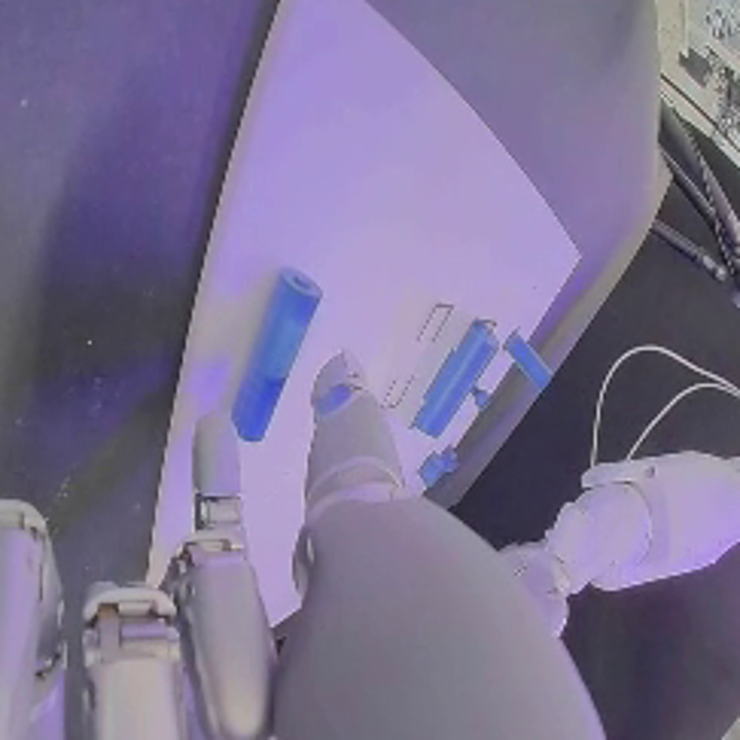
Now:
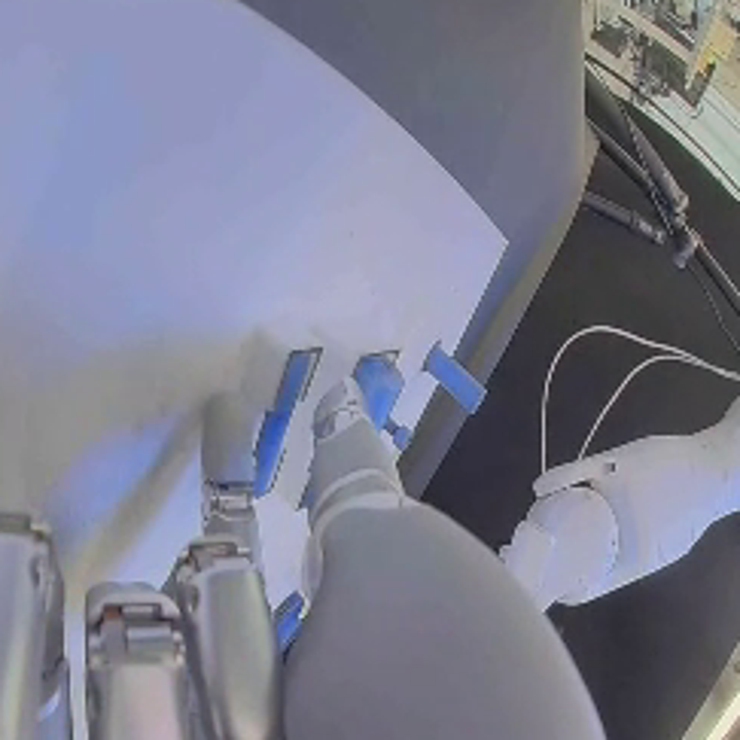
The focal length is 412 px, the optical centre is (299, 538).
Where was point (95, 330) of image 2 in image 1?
[353, 253]
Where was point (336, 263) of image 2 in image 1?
[468, 250]
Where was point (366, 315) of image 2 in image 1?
[477, 291]
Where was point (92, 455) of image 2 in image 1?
[323, 331]
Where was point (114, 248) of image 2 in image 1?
[376, 210]
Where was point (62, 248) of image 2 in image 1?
[356, 201]
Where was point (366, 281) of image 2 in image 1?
[482, 267]
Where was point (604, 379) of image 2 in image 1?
[654, 395]
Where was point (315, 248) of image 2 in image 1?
[460, 237]
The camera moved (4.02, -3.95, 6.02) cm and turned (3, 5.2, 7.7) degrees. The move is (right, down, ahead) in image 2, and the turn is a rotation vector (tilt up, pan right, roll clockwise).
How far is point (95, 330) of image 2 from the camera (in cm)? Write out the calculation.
Match in image 1: (353, 253)
Lens distortion: too large to triangulate
Estimated depth ≈ 7.8 cm
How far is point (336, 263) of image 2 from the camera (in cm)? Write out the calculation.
Match in image 1: (468, 250)
Lens distortion: too large to triangulate
Estimated depth ≈ 13.1 cm
